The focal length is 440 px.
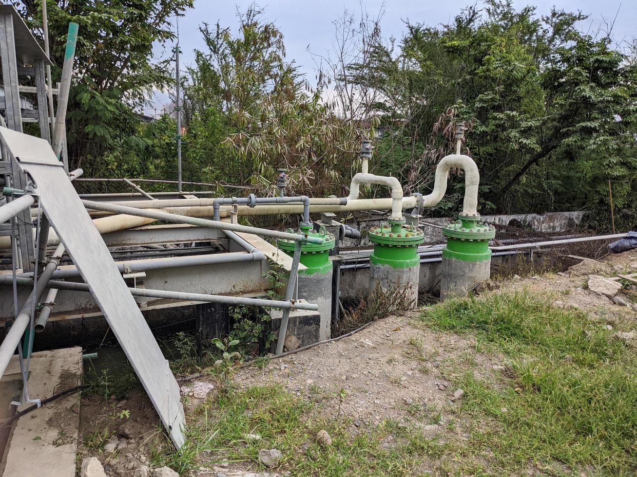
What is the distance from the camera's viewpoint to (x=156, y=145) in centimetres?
936

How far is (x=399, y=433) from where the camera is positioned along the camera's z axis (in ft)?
8.87

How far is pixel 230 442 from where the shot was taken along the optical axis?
2.42 meters

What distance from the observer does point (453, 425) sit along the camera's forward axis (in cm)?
283

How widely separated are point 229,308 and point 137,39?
666 centimetres

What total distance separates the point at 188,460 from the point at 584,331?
12.1 ft

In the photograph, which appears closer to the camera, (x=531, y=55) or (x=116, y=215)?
(x=116, y=215)

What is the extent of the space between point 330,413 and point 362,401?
302mm

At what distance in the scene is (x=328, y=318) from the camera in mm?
5266

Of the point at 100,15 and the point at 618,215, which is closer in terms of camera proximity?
the point at 100,15

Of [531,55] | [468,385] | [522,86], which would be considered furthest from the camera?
[531,55]

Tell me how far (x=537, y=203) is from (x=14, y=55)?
42.7 feet

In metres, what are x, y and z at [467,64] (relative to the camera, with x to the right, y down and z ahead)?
(3.75, -4.36, 11.02)

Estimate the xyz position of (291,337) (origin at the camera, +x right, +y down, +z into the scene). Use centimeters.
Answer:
(-23, 85, 377)

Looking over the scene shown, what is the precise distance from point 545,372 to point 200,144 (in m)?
8.21

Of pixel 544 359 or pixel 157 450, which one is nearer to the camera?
pixel 157 450

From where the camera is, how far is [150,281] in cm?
330

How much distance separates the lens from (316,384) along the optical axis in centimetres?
318

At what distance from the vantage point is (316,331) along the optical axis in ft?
12.7

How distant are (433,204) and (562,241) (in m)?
2.68

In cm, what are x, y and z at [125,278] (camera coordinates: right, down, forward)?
(-135, 28, 307)

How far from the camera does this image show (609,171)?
10328 millimetres

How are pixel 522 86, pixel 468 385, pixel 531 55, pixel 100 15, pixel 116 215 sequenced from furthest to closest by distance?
pixel 531 55, pixel 522 86, pixel 100 15, pixel 116 215, pixel 468 385
